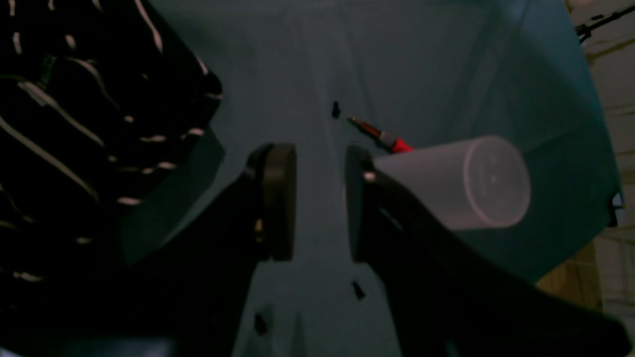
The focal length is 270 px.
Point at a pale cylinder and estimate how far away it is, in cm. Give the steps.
Position in the image: (457, 183)
Edge pixels: (445, 144), (462, 230)
Size in pixels = √((462 - 445)² + (230 - 144)²) = 88 px
Real size ≈ 6.5 cm
Distance from the camera = focal length · real size / size in pixels = 270 · 6.5 / 88 = 19.9 cm
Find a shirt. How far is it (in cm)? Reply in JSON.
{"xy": [75, 124], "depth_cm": 19.0}
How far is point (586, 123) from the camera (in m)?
0.553
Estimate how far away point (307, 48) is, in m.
0.297
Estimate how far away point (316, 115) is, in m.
0.286
